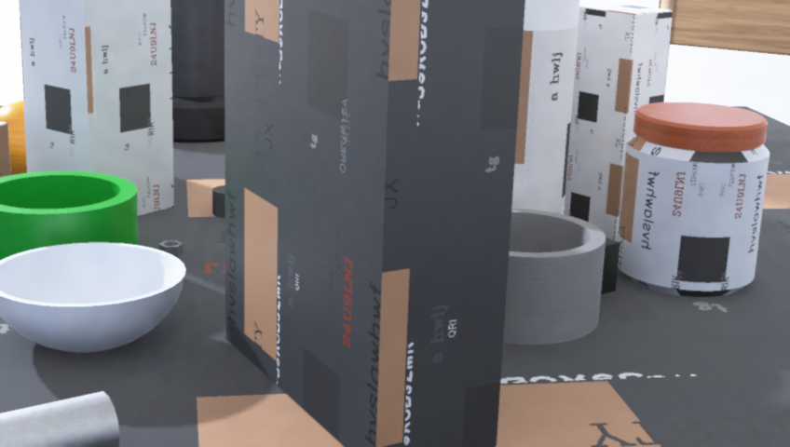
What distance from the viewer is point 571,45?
0.717 meters

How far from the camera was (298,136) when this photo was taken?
52.9 centimetres

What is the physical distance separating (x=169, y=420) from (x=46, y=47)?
350 mm

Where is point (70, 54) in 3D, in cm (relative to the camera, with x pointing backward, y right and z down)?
(-78.6, -20.7, -10.8)

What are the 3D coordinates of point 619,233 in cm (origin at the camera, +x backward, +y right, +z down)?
(-74.9, 13.7, 0.6)

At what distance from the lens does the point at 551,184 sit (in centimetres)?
73.3

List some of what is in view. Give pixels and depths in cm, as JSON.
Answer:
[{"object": "nut", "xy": [172, 248], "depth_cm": 75.8}]

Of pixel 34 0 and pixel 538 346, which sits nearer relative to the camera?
pixel 538 346

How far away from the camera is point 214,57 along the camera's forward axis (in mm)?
1070

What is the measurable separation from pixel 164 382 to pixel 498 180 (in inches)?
7.80

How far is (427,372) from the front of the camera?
0.500m

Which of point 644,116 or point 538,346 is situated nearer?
point 538,346

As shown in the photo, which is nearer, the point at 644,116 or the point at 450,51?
the point at 450,51

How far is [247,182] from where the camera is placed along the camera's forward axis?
58.5 centimetres

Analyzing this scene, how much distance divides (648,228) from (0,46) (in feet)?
11.971

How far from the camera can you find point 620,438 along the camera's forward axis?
0.542 metres

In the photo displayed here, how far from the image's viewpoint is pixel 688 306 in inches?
27.84

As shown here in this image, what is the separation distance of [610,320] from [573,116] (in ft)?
0.616
